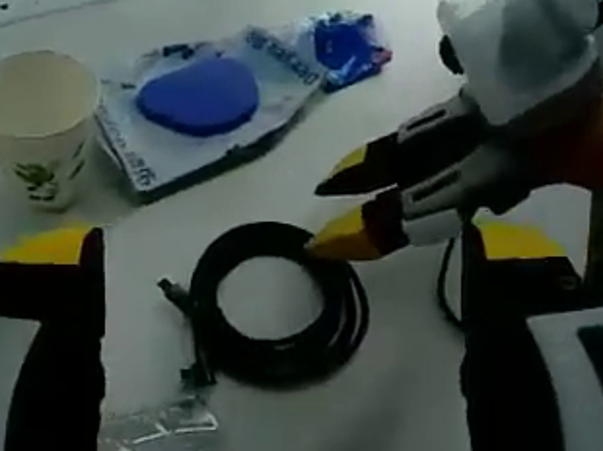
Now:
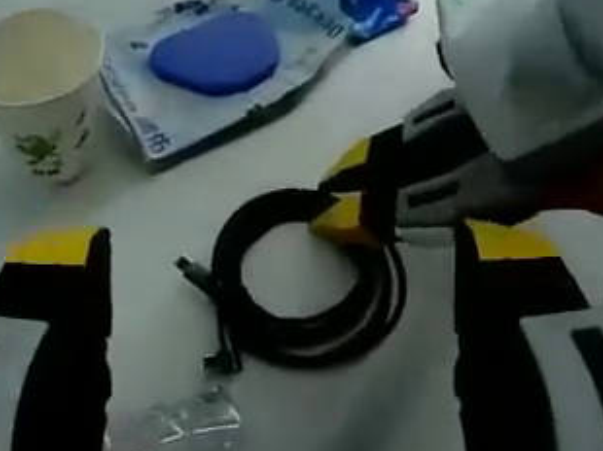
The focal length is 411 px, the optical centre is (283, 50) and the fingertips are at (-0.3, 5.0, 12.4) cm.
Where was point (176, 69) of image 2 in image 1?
[162, 109]
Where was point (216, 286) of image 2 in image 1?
[193, 306]
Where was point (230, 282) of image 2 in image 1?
[206, 304]
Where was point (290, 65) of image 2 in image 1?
[268, 109]
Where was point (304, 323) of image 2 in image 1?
[275, 345]
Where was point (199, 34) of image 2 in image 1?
[184, 76]
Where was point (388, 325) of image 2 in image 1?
[349, 350]
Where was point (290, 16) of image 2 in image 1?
[270, 63]
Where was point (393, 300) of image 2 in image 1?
[356, 327]
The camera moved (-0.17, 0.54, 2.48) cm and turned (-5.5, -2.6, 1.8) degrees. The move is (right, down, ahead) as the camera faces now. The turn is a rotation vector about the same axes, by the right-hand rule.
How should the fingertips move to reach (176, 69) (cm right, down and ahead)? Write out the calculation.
In image 1: (162, 109)
Lens distortion: small
Without the rotation = (162, 109) rotated by (5.5, 2.6, -1.8) degrees = (184, 72)
Disparity in x = 184 - 176 = 8 px, too small to triangulate
Estimated depth ≈ 28.1 cm
Right of the camera ≈ -7.5 cm
Down from the camera ≈ 1.3 cm
Offset = (right, down, depth) - fingertips = (-7.5, 1.3, 28.1) - (-0.3, 5.0, 12.4) = (-7.2, -3.7, 15.7) cm
If I closed now, would that point be between the fingertips? no
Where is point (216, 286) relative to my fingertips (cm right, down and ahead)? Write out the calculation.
In image 1: (193, 306)
Lens distortion: too large to triangulate
Estimated depth ≈ 17.1 cm
Right of the camera ≈ -3.2 cm
Down from the camera ≈ 11.3 cm
Offset = (right, down, depth) - fingertips = (-3.2, 11.3, 17.1) - (-0.3, 5.0, 12.4) = (-2.9, 6.3, 4.7) cm
If I closed now, would that point be between the fingertips? no
